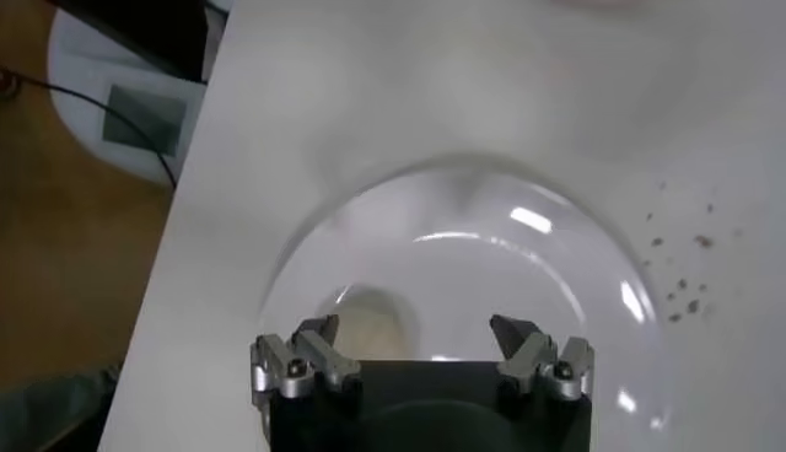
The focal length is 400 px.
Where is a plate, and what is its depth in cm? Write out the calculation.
Location: (457, 245)
Edge pixels: (316, 225), (662, 348)
Size in pixels = √((662 - 316)² + (348 - 225)²) = 367 px
Actual size ≈ 29.7 cm
Distance from the camera = focal length · actual size / size in pixels = 400 · 29.7 / 367 = 32.4 cm
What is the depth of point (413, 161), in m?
0.344
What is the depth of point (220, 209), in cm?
33.6
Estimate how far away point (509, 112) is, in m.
0.350
